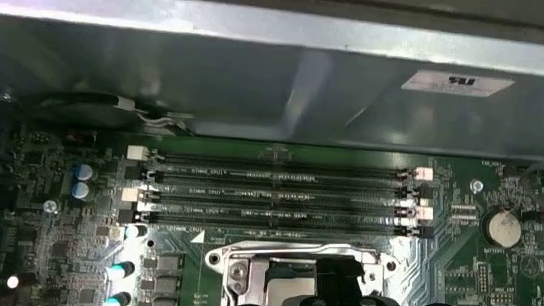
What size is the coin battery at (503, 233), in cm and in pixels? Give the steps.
Actual size ≈ 2.0 cm
Endpoints: (503, 210), (503, 247)
Apparent size = 247 − 210 = 37 px
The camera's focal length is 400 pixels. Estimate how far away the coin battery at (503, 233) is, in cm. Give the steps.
Distance = focal length × actual size ÷ apparent size = 400 × 2.0 ÷ 37 = 21.6 cm
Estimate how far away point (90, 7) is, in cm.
6.9
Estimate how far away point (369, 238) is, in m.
0.22
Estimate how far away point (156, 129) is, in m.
0.21
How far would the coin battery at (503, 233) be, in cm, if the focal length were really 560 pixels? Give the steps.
Distance = focal length × actual size ÷ apparent size = 560 × 2.0 ÷ 37 = 30.3 cm
